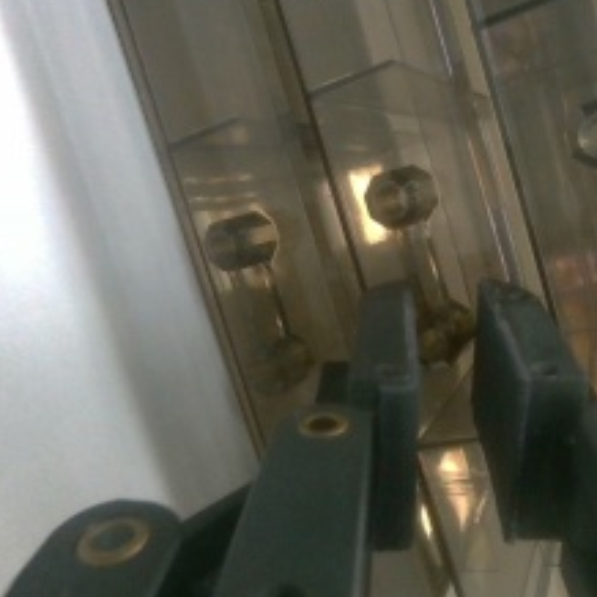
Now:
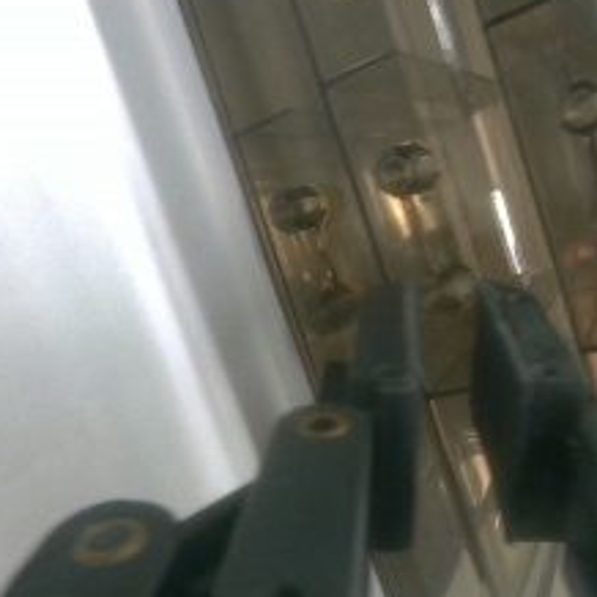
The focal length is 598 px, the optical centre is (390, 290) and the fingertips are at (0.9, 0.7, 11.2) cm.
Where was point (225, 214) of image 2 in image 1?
[157, 244]
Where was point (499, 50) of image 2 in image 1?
[491, 59]
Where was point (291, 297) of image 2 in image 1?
[234, 346]
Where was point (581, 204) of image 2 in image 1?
[592, 250]
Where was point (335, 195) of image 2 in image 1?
[289, 224]
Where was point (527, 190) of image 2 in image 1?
[522, 227]
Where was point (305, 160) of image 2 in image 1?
[253, 180]
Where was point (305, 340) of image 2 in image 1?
[249, 395]
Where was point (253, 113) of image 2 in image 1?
[191, 122]
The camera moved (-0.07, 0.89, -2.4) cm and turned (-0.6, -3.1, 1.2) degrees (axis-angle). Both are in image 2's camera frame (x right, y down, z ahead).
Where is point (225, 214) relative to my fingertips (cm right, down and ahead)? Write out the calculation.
Match in image 1: (157, 244)
Lens distortion: small
Without the rotation = (157, 244) rotated by (0.6, 3.1, -1.2) degrees = (192, 243)
Parallax in x = 192 - 225 = -33 px
Pixels from centre = 192 - 390 = -198 px
Depth = (focal length * move right - pixels from centre * move ahead) / parallax = (598 * (-0.07) - (-198) * (-2.4)) / (-33) = (-41.86 - 475.2) / (-33) = -517.06 / (-33) = 15.7 cm
Right of the camera = (x - centre x) * depth / focal length = (225 - 390) * 15.7 / 598 = -4.3 cm
Down from the camera = (y - centre y) * depth / focal length = (214 - 290) * 15.7 / 598 = -2.0 cm
Offset = (right, down, depth) - fingertips = (-4.3, -2.0, 15.7) - (0.9, 0.7, 11.2) = (-5.2, -2.7, 4.5) cm
Between the fingers? no
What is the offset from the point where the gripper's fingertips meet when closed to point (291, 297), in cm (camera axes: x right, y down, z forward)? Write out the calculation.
Match in image 1: (234, 346)
Lens distortion: small
Without the rotation = (234, 346) rotated by (0.6, 3.1, -1.2) degrees = (269, 342)
Parallax in y = 342 - 297 = 45 px
Pixels from centre = 342 - 290 = 52 px
Depth = (focal length * move down - pixels from centre * move ahead) / parallax = (598 * 0.89 - 52 * (-2.4)) / 45 = (532.22 - (-124.8)) / 45 = 657.02 / 45 = 14.6 cm
Right of the camera = (x - centre x) * depth / focal length = (291 - 390) * 14.6 / 598 = -2.4 cm
Down from the camera = (y - centre y) * depth / focal length = (297 - 290) * 14.6 / 598 = 0.2 cm
Offset = (right, down, depth) - fingertips = (-2.4, 0.2, 14.6) - (0.9, 0.7, 11.2) = (-3.3, -0.5, 3.4) cm
Between the fingers? no
